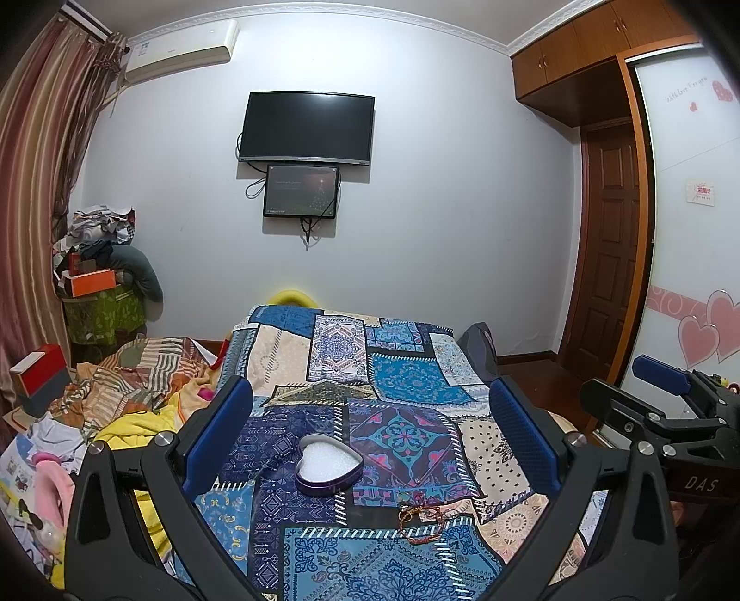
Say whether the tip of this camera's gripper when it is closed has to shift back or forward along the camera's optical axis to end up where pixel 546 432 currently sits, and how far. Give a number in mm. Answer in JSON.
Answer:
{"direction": "back", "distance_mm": 62}

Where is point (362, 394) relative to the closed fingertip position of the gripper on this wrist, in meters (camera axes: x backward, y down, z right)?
(-0.467, 0.177, -0.019)

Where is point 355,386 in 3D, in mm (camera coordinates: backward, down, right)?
(-672, 217, -40)

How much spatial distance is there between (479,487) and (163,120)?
2.23 metres

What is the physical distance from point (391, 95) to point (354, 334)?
1.45 meters

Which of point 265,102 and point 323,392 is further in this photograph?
point 265,102

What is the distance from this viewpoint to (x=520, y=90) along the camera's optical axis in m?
1.46

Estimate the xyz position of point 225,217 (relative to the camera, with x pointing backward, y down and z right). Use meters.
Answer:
(-1.431, -0.457, -0.834)

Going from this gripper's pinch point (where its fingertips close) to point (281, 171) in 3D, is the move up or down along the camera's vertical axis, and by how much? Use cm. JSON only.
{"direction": "up", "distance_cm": 71.2}

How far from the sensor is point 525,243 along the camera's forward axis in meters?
1.80

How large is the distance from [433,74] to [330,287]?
1560 millimetres

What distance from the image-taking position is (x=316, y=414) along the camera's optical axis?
1.527 ft

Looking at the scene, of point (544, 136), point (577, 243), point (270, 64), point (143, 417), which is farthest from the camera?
point (577, 243)

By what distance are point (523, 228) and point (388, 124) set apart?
115.9cm

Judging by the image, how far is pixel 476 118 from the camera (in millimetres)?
1527

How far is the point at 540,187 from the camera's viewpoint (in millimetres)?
1721

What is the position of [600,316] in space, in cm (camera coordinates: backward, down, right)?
(-157.5, 13.9, 166.4)

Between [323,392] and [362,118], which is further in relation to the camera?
[362,118]

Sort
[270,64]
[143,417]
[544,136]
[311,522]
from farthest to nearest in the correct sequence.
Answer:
[544,136] → [270,64] → [143,417] → [311,522]

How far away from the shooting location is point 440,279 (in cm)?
175.1

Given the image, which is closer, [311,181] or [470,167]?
[311,181]

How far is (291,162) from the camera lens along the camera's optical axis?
1.38m

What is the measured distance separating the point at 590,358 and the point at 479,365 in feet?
3.24

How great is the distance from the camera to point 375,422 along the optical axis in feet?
1.52

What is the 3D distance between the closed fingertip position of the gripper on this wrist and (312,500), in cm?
30.2

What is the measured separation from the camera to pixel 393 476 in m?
0.37

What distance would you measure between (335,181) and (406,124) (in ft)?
1.92
